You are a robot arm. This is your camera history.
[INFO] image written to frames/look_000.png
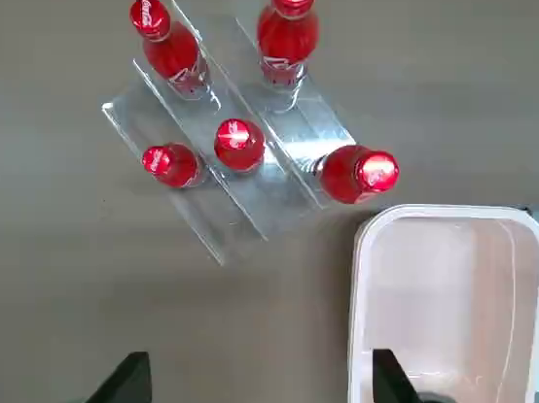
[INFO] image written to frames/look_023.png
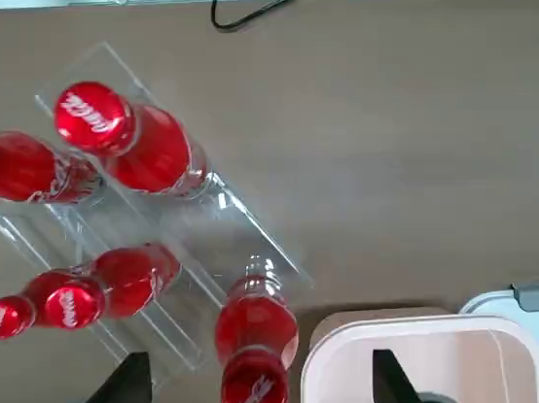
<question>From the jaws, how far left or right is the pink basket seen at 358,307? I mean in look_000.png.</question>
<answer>Right 9.5 cm</answer>
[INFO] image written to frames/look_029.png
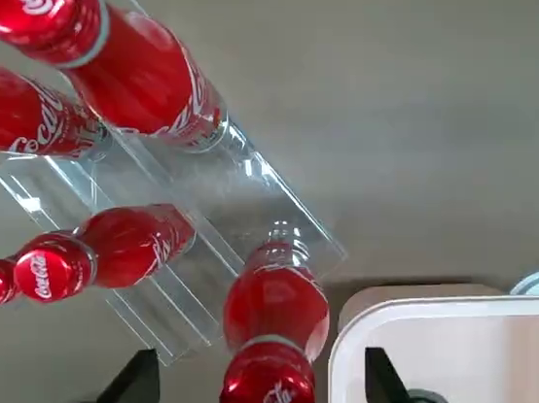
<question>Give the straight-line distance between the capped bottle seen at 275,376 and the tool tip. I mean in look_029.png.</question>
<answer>4.9 cm</answer>
